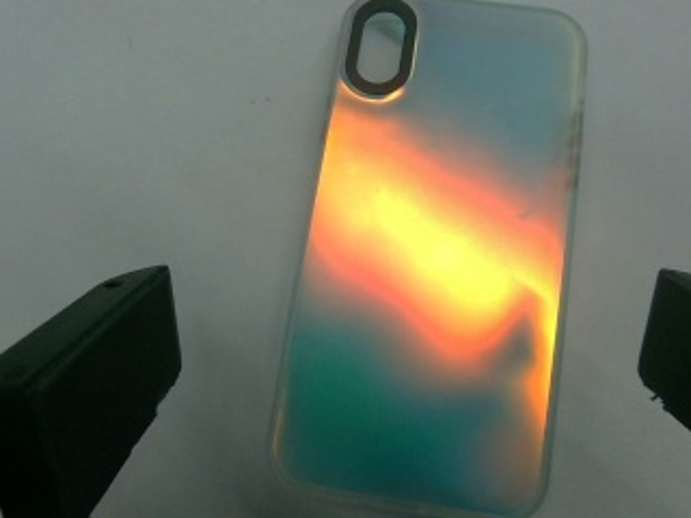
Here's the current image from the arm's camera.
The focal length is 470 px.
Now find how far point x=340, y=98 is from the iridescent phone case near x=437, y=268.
Around 2.4 inches, point to point.
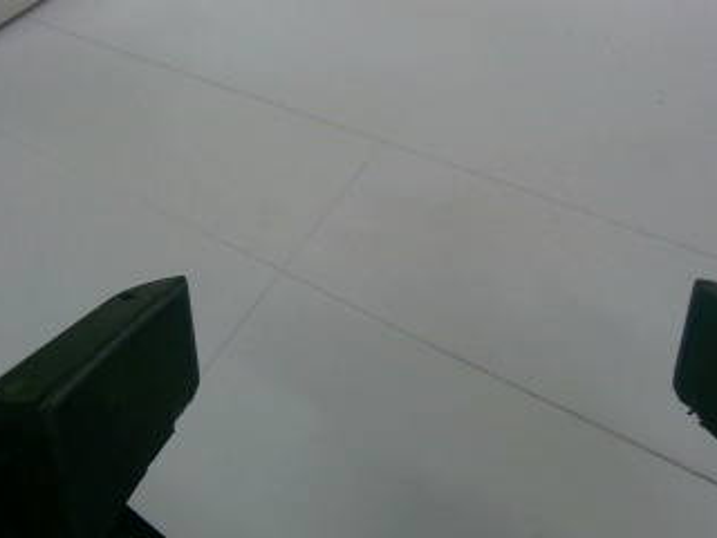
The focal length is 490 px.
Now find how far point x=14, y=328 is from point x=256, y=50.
Around 8.5 inches, point to point.
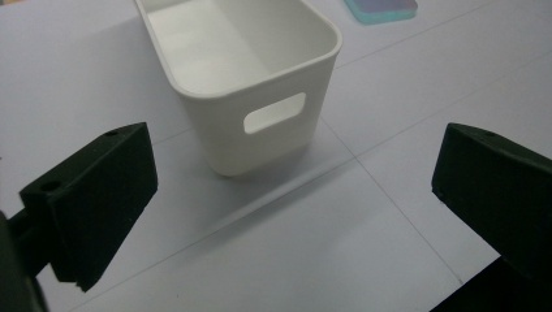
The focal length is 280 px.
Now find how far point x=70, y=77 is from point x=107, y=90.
Around 1.8 inches, point to point.
